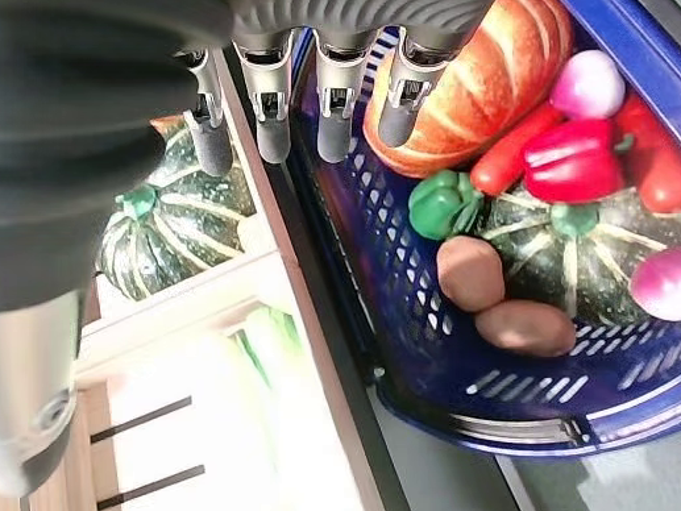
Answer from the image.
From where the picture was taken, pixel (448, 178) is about 495 mm away.
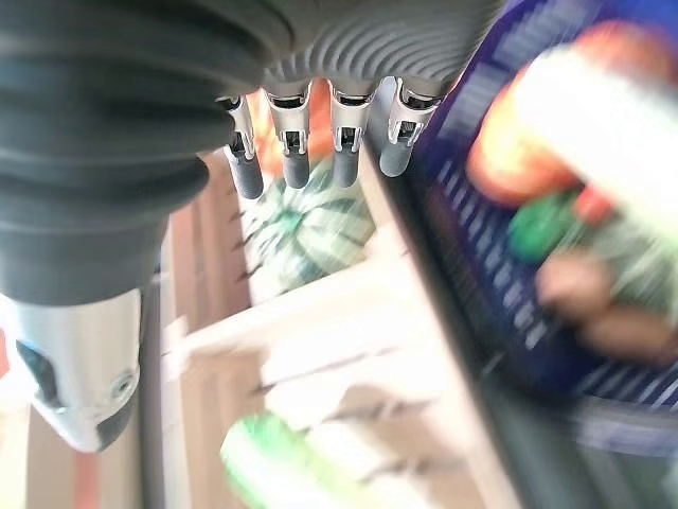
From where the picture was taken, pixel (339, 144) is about 161 mm away.
